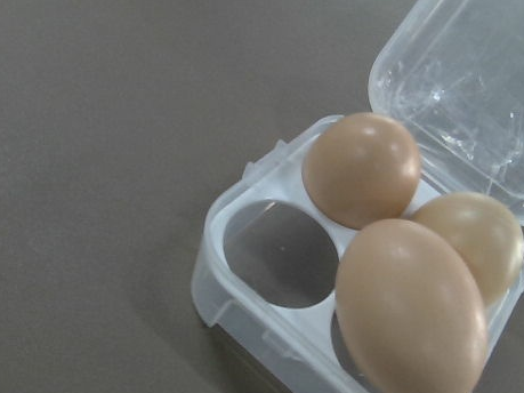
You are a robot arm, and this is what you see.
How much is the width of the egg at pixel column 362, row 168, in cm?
~4.2 cm
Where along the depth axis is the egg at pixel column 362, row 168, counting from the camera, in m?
~0.179 m
